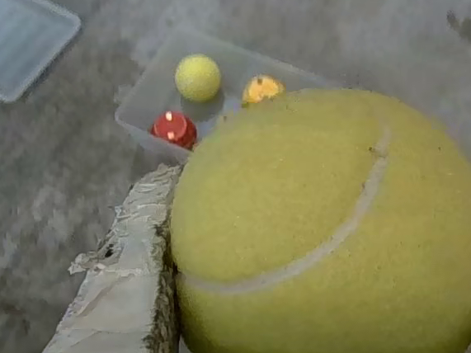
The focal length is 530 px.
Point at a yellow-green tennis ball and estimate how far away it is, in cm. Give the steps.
Location: (197, 76)
Endpoints: (197, 54), (197, 101)
Apparent span = 101 - 54 = 47 px
Physical span ≈ 6.7 cm
Depth = focal length * physical span / apparent span = 530 * 6.7 / 47 = 75.6 cm
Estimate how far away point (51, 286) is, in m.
0.718
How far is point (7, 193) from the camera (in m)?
0.770
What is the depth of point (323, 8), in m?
0.865
